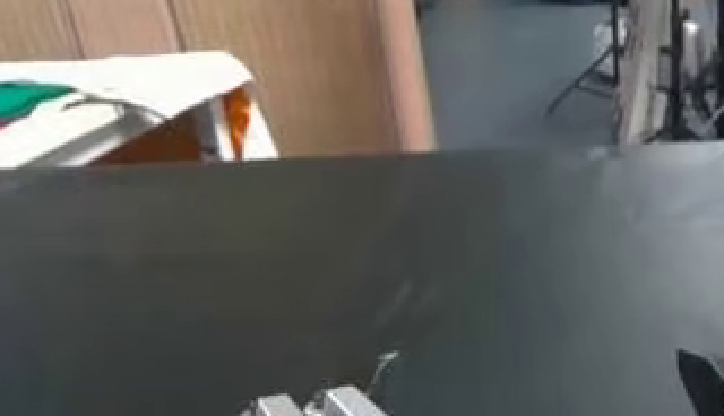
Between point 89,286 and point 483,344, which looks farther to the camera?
point 89,286

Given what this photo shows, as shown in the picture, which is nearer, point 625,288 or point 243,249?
point 625,288

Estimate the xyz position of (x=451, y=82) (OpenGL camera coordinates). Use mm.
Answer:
(511, 707, -4163)

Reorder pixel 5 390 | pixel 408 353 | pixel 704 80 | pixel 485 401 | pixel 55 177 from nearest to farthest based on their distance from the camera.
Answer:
pixel 485 401 < pixel 408 353 < pixel 5 390 < pixel 55 177 < pixel 704 80

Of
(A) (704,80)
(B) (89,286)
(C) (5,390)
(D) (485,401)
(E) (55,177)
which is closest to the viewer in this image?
(D) (485,401)

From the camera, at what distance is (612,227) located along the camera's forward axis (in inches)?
18.43

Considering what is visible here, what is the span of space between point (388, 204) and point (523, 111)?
3044 millimetres

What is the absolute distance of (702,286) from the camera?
1.261 ft

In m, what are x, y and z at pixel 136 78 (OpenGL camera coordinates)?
(-0.324, 0.193, -1.177)

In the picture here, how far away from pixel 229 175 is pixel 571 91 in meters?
3.166

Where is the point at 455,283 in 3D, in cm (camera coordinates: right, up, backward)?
(5.7, -4.5, -44.3)

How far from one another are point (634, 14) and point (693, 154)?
7.642 ft

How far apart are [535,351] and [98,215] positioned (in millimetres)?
422

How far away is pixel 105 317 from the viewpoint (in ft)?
1.616

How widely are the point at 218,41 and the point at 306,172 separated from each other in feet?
4.627

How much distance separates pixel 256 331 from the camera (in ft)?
1.446

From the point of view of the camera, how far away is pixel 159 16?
1981 millimetres

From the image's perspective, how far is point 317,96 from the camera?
2.073 meters

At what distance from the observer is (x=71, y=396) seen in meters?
0.418

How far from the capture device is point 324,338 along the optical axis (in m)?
0.418

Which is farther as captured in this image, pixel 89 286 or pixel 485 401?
pixel 89 286

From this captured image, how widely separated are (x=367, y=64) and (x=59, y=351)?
66.03 inches

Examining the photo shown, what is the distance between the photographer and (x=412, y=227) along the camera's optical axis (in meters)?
0.527
